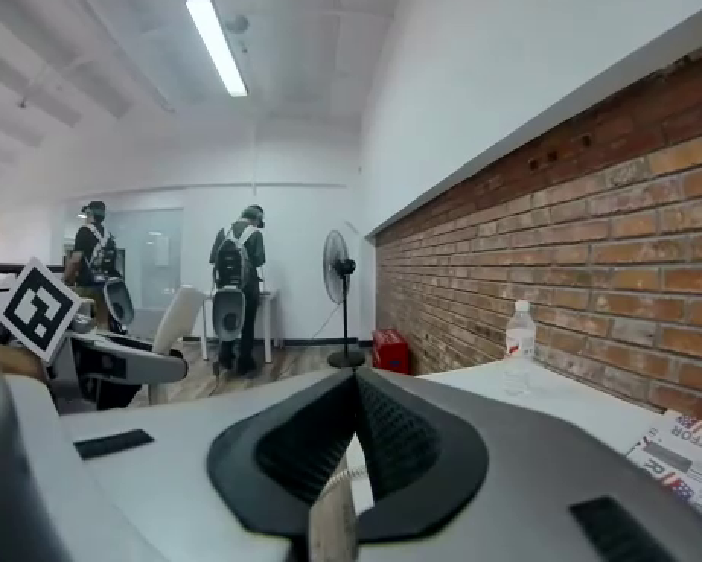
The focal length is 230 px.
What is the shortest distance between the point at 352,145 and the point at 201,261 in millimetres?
2629

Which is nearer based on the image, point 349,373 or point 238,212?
point 349,373

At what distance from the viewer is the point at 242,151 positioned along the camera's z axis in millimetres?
2732

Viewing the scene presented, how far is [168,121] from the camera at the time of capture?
2534 millimetres

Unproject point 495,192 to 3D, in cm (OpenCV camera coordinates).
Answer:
(56.1, -33.2, 75.8)

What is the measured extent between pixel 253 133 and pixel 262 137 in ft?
0.544

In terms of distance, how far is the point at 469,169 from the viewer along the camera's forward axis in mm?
774

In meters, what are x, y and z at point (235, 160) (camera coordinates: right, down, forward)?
(-1.618, -1.635, 2.729)

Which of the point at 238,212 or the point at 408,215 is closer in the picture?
the point at 408,215

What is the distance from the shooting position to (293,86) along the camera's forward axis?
2.214m

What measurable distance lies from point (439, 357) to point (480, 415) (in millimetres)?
1336

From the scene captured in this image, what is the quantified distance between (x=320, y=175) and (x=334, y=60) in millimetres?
1431

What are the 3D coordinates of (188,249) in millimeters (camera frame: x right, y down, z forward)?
(-2233, -396, 2754)

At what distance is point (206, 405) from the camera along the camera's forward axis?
73 millimetres

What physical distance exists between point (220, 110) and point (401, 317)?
378.1 cm

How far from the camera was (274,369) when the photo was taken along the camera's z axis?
2284mm

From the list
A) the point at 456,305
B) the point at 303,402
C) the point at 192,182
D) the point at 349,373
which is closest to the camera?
the point at 303,402

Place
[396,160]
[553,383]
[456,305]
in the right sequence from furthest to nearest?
[396,160] > [456,305] > [553,383]

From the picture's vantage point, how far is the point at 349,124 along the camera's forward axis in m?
2.883

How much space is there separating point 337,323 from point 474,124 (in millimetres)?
2659

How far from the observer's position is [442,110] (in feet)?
2.687

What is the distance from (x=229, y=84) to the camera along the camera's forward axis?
170.8cm
